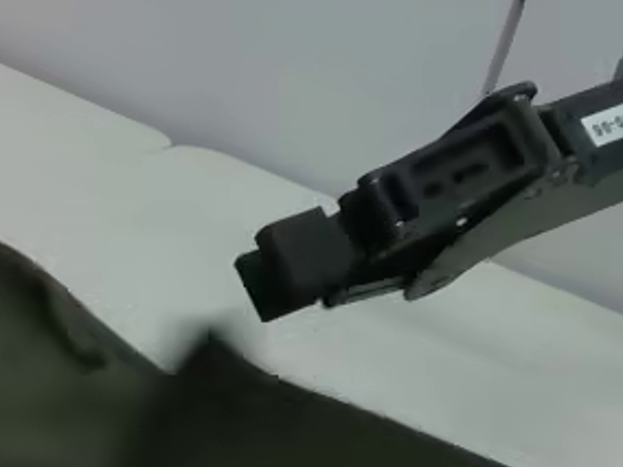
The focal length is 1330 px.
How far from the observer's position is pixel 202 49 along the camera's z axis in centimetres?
88.9

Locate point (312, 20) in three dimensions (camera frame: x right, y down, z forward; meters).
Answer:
(0.001, -0.137, 0.855)

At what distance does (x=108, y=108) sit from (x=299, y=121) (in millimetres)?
143

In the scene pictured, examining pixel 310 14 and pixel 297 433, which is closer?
pixel 297 433

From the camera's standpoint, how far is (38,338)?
20.10 inches

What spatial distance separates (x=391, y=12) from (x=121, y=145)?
18.8 cm

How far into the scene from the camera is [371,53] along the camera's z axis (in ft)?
2.772

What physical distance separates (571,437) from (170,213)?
0.835 feet

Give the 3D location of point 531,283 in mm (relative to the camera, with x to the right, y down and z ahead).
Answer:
(133, 31, 816)

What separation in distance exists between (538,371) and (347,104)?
0.845ft

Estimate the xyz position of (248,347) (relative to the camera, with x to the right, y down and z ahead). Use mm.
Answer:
(-27, 50, 585)

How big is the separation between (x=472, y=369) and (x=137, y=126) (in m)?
0.342

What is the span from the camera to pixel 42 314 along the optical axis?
0.524 metres

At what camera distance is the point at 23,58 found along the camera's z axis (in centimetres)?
94.1

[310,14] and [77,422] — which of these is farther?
[310,14]

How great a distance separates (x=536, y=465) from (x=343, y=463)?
0.127 m

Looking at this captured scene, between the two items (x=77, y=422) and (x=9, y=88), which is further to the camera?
(x=9, y=88)

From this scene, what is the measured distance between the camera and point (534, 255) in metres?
0.832

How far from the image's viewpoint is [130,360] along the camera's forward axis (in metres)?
0.503

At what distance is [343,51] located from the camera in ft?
2.794

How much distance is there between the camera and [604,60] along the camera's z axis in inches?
31.16
